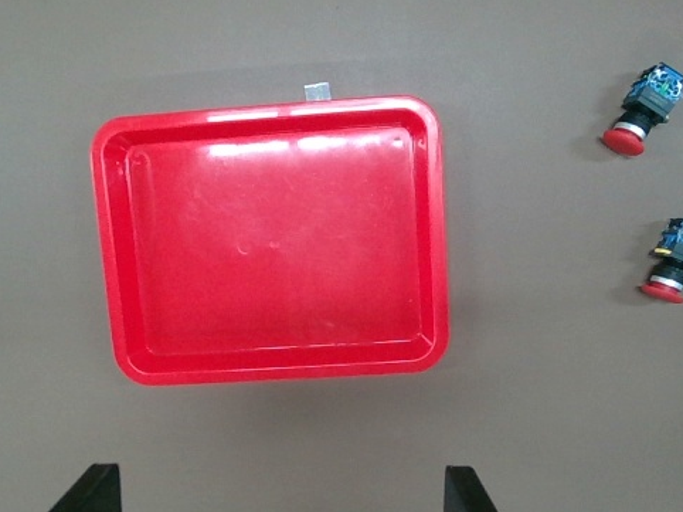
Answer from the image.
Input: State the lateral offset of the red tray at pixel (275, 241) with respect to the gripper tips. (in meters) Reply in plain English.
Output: Something like 0.035 m left.
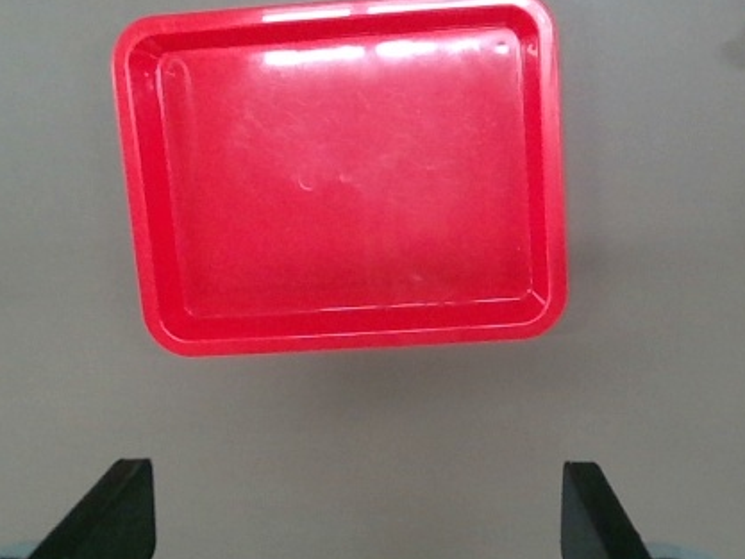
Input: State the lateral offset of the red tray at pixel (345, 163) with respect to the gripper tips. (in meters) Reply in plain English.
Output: Something like 0.037 m left.
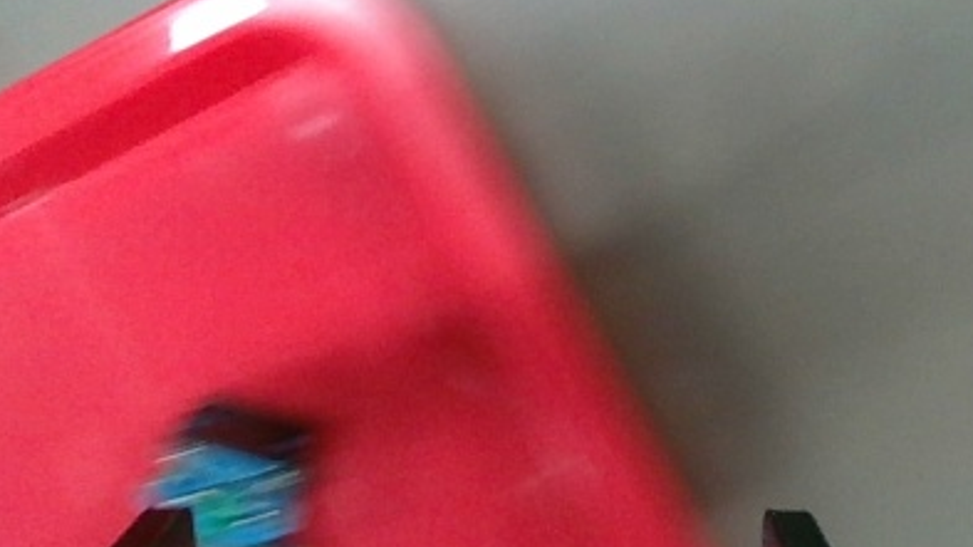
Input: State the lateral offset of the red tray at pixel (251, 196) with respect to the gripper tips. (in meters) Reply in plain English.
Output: Something like 0.068 m left.
